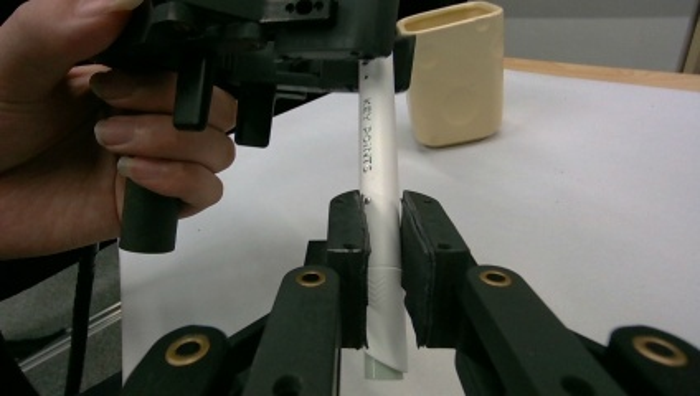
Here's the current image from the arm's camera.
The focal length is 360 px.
the white pen at x=380, y=165 camera range	9.1 cm
direct distance the point at x=195, y=170–the white pen at x=380, y=165	11.3 cm
closer: the point at x=567, y=220 or the point at x=195, y=170	the point at x=195, y=170
estimated depth of the point at x=182, y=80	13.6 cm
the point at x=281, y=208 depth (from camera)	32.5 cm
the point at x=677, y=170 to the point at x=248, y=154 dist	40.7 cm
distance the point at x=182, y=80 to the point at x=281, y=208	19.7 cm
the point at x=248, y=154 depth estimate	44.6 cm
